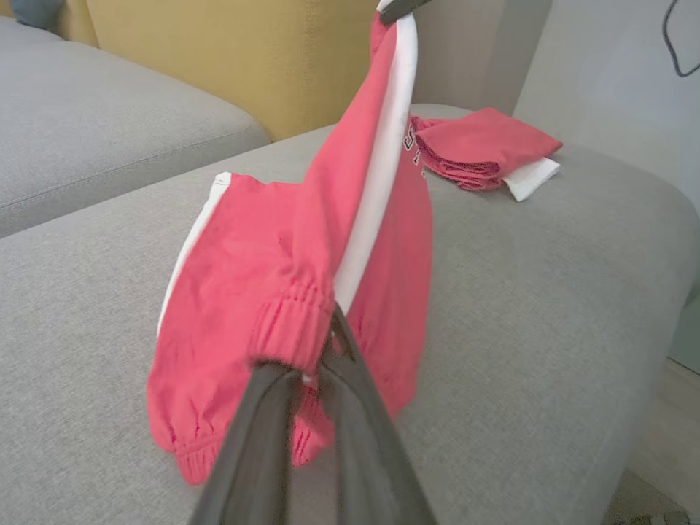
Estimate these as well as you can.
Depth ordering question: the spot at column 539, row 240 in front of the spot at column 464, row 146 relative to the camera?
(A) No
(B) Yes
(B)
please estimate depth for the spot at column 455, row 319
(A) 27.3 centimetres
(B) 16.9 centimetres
(A)
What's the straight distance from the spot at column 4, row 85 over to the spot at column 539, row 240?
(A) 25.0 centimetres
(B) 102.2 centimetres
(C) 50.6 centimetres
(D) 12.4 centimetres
(B)
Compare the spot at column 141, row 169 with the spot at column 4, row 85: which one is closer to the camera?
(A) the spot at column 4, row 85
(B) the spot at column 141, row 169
(B)
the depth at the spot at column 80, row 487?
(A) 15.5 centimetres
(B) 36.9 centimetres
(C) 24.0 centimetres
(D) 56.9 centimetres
(A)
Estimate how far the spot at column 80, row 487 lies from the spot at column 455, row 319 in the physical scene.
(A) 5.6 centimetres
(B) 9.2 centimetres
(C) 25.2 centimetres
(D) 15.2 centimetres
(C)
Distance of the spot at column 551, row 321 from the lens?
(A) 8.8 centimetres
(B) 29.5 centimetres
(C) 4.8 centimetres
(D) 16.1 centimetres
(B)
